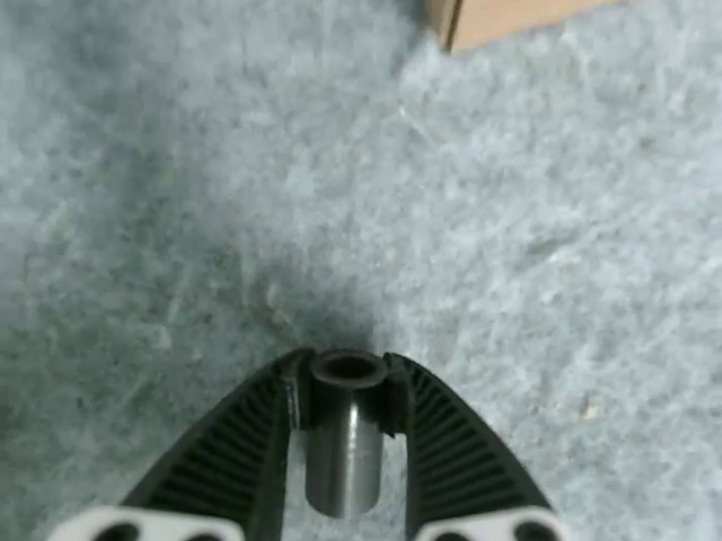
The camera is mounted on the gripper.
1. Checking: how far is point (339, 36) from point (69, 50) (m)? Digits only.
0.074
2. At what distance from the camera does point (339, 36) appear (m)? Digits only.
0.138
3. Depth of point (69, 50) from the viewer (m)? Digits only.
0.140
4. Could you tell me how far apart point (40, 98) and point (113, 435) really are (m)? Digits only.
0.093
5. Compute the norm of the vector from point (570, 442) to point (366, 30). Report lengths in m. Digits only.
0.119
